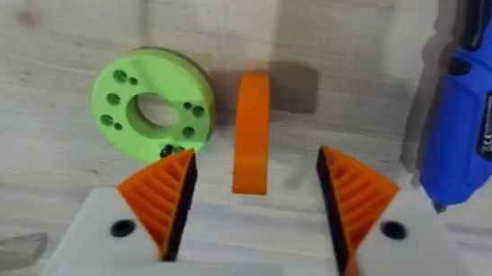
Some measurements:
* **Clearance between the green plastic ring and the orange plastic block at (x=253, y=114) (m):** 0.02 meters
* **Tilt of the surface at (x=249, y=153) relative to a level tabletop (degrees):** 54 deg
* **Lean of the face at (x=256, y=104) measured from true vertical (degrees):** 15 deg
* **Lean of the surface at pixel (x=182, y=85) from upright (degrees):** 89 deg
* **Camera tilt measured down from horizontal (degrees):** 59 deg
